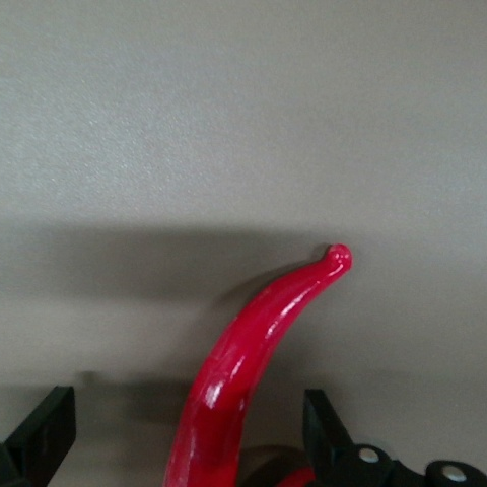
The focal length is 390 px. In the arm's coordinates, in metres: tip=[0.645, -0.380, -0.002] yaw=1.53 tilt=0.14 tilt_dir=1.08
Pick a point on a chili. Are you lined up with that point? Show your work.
Chili: pixel (242, 365)
Spot straight below the gripper: (190, 396)
Gap right in the image ~ 0.019 m
Gap up in the image ~ 0.019 m
Image right, in the arm's axes = (cos(yaw), sin(yaw)) = (cos(1.53), sin(1.53)) = (0.041, 0.999)
Image up, in the arm's axes = (-sin(yaw), cos(yaw)) = (-0.999, 0.041)
Move = gap right * image right + gap up * image up = 0.019 * (0.041, 0.999) + 0.019 * (-0.999, 0.041) = (-0.018, 0.020) m
New position = tip + move = (0.645, -0.380) + (-0.018, 0.020) = (0.627, -0.360) m
Distance to move = sqrt((-0.018)**2 + 0.020**2) = 0.027 m
Lined up (within 0.02 m)? 0.027 >= 0.02, so no
